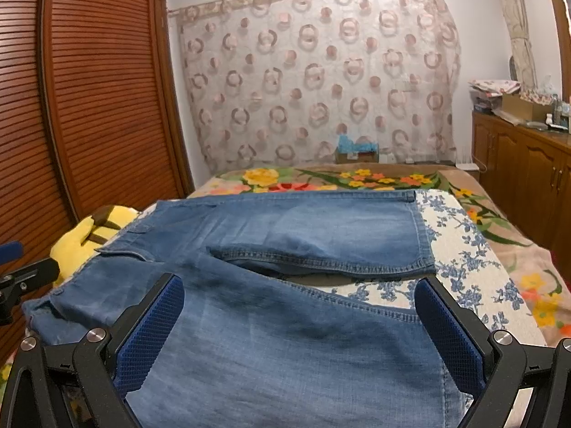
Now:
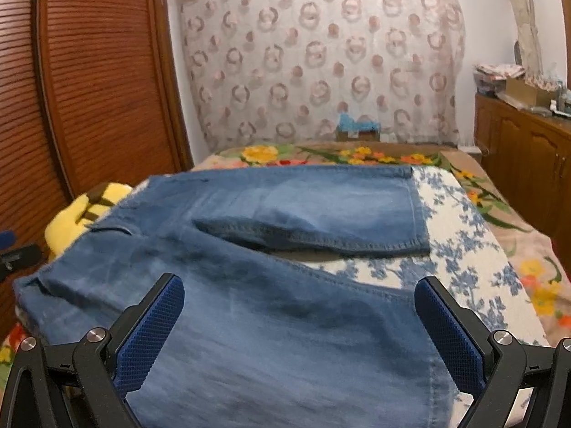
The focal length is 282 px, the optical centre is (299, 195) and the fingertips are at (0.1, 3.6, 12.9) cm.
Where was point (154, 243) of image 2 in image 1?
[170, 270]
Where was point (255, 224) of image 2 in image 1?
[269, 251]
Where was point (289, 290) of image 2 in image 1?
[307, 314]
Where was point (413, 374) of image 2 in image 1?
[425, 386]
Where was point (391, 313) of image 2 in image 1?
[403, 332]
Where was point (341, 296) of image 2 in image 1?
[356, 318]
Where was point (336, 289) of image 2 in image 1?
[350, 312]
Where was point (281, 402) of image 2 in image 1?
[305, 418]
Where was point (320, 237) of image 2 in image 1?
[332, 262]
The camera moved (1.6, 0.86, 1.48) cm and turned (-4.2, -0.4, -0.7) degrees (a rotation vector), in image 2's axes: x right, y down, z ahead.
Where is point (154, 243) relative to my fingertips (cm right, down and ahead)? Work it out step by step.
Same point in image 1: (170, 270)
Lens distortion: too large to triangulate
Estimated depth ≈ 29.0 cm
Right of the camera ≈ -16.6 cm
Down from the camera ≈ 5.6 cm
From the fingertips = (right, down, depth) − fingertips = (-16.6, 5.6, 29.0) − (0.1, 3.6, 12.9) = (-16.7, 2.0, 16.1) cm
If I closed now, would that point be between the fingertips? no
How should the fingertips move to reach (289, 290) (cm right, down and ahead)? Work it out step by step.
Same point in image 1: (307, 314)
Lens distortion: small
Corrected for the turn = (307, 314) rotated by (4.2, 0.4, 0.7) degrees = (307, 290)
Shift in x = 307 − 289 = 18 px
Pixels from centre = 307 − 299 = 8 px
Depth = (focal length × move right − pixels from centre × move ahead) ÷ shift = (282 × 1.6 − 8 × 1.48) ÷ 18 = (451.2 − 11.84) ÷ 18 = 439.36 ÷ 18 = 24.4 cm
Right of the camera ≈ -0.8 cm
Down from the camera ≈ 8.6 cm
From the fingertips = (right, down, depth) − fingertips = (-0.8, 8.6, 24.4) − (0.1, 3.6, 12.9) = (-0.9, 5.0, 11.5) cm
If I closed now, would that point be between the fingertips? no
